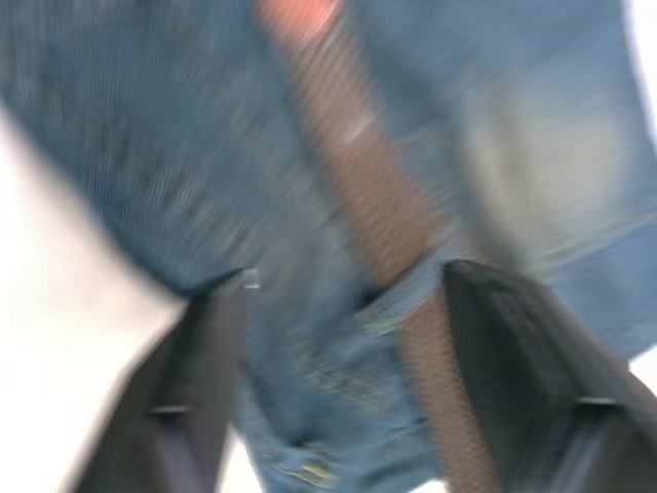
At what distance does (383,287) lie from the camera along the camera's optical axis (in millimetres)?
132

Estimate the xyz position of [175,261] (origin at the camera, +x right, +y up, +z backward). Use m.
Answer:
(-0.046, -0.006, -0.121)

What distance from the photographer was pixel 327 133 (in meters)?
0.124

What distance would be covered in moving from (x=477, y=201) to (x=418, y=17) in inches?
2.61

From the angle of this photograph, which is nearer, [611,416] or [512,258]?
[611,416]

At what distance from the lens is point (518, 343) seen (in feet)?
0.200

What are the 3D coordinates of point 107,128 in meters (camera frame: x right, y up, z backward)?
(-0.062, 0.032, -0.112)

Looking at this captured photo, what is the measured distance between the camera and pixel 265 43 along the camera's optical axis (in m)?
0.120

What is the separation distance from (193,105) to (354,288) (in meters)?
0.075

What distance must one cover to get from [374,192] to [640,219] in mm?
116

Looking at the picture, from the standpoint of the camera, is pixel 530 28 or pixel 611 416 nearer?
pixel 611 416

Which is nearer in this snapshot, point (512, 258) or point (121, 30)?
point (121, 30)

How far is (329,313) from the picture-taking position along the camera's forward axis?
0.133 metres

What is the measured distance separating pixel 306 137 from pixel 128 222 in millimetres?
59

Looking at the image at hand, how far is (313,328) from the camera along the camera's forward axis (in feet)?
0.438

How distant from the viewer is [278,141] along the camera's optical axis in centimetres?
12.4

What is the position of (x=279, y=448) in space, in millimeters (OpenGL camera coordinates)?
(-16, -70, -135)

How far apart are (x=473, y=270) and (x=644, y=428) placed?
3.9 centimetres

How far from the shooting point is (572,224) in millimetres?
158

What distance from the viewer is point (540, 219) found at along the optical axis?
0.155 m

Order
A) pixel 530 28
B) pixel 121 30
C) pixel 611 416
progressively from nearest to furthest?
pixel 611 416
pixel 121 30
pixel 530 28

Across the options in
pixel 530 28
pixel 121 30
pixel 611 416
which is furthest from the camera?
pixel 530 28

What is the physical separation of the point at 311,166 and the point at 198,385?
8.0cm
